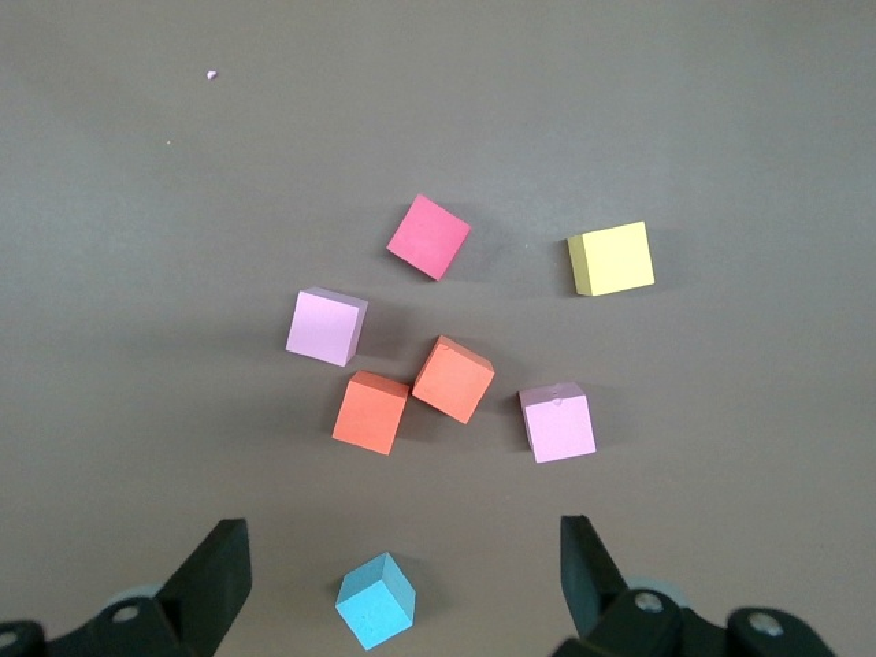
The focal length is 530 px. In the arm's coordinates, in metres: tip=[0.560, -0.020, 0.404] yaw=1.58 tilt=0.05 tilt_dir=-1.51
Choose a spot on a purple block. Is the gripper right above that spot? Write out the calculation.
Purple block: pixel (555, 409)
Spot straight below the gripper: (445, 349)
Offset right in the picture ≈ 0.105 m
Offset up in the picture ≈ -0.060 m
Picture right, in the arm's axes = (cos(yaw), sin(yaw)) = (cos(1.58), sin(1.58)) = (-0.009, 1.000)
Picture up, in the arm's axes = (-sin(yaw), cos(yaw)) = (-1.000, -0.009)
Move = offset right * picture right + offset up * picture up = 0.105 * (-0.009, 1.000) + (-0.060) * (-1.000, -0.009) = (0.059, 0.106) m
Goal = tip + move = (0.560, -0.020) + (0.059, 0.106) = (0.619, 0.086) m
Distance to move = sqrt(0.059^2 + 0.106^2) = 0.121 m
Lined up (within 0.02 m)? 0.121 >= 0.02, so no
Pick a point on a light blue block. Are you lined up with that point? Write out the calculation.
Light blue block: pixel (375, 598)
Spot straight below the gripper: (445, 349)
Offset right in the picture ≈ -0.076 m
Offset up in the picture ≈ -0.261 m
Picture right, in the arm's axes = (cos(yaw), sin(yaw)) = (cos(1.58), sin(1.58)) = (-0.009, 1.000)
Picture up, in the arm's axes = (-sin(yaw), cos(yaw)) = (-1.000, -0.009)
Move = offset right * picture right + offset up * picture up = -0.076 * (-0.009, 1.000) + (-0.261) * (-1.000, -0.009) = (0.262, -0.074) m
Goal = tip + move = (0.560, -0.020) + (0.262, -0.074) = (0.822, -0.094) m
Distance to move = sqrt(0.262^2 + (-0.074)^2) = 0.272 m
Lined up (within 0.02 m)? 0.272 >= 0.02, so no
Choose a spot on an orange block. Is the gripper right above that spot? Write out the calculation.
Orange block: pixel (455, 377)
Spot straight below the gripper: (445, 349)
Offset right in the picture ≈ 0.009 m
Offset up in the picture ≈ -0.026 m
Picture right, in the arm's axes = (cos(yaw), sin(yaw)) = (cos(1.58), sin(1.58)) = (-0.009, 1.000)
Picture up, in the arm's axes = (-sin(yaw), cos(yaw)) = (-1.000, -0.009)
Move = offset right * picture right + offset up * picture up = 0.009 * (-0.009, 1.000) + (-0.026) * (-1.000, -0.009) = (0.026, 0.009) m
Goal = tip + move = (0.560, -0.020) + (0.026, 0.009) = (0.586, -0.011) m
Distance to move = sqrt(0.026^2 + 0.009^2) = 0.028 m
Lined up (within 0.02 m)? 0.028 >= 0.02, so no
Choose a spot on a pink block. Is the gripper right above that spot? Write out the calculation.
Pink block: pixel (430, 236)
Spot straight below the gripper: (445, 349)
Offset right in the picture ≈ -0.013 m
Offset up in the picture ≈ 0.108 m
Picture right, in the arm's axes = (cos(yaw), sin(yaw)) = (cos(1.58), sin(1.58)) = (-0.009, 1.000)
Picture up, in the arm's axes = (-sin(yaw), cos(yaw)) = (-1.000, -0.009)
Move = offset right * picture right + offset up * picture up = -0.013 * (-0.009, 1.000) + 0.108 * (-1.000, -0.009) = (-0.108, -0.014) m
Goal = tip + move = (0.560, -0.020) + (-0.108, -0.014) = (0.452, -0.034) m
Distance to move = sqrt((-0.108)^2 + (-0.014)^2) = 0.109 m
Lined up (within 0.02 m)? 0.109 >= 0.02, so no
